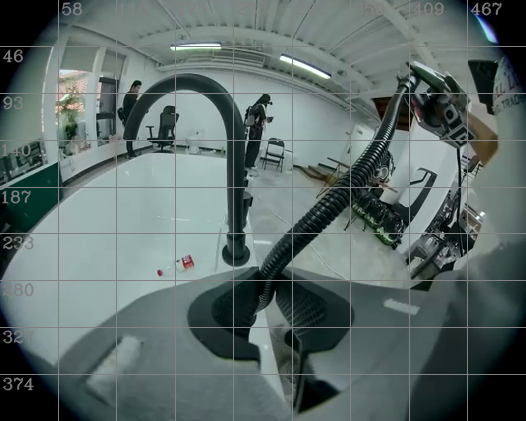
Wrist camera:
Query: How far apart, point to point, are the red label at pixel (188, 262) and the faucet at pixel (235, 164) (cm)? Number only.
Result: 61
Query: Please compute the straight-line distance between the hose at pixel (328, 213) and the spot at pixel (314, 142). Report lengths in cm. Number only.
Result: 453
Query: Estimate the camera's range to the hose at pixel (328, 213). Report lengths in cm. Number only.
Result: 9
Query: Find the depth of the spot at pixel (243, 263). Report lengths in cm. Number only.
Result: 21
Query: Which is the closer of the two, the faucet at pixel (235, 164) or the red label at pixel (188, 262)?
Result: faucet
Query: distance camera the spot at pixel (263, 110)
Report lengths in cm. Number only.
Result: 212
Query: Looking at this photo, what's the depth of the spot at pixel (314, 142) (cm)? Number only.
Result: 369
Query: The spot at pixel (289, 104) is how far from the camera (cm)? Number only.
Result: 300
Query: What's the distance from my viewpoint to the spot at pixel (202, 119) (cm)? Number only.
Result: 296
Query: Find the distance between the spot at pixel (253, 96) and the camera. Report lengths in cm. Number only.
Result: 278
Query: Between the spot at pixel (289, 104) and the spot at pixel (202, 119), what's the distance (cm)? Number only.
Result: 259
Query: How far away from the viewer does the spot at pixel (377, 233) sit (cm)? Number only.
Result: 147
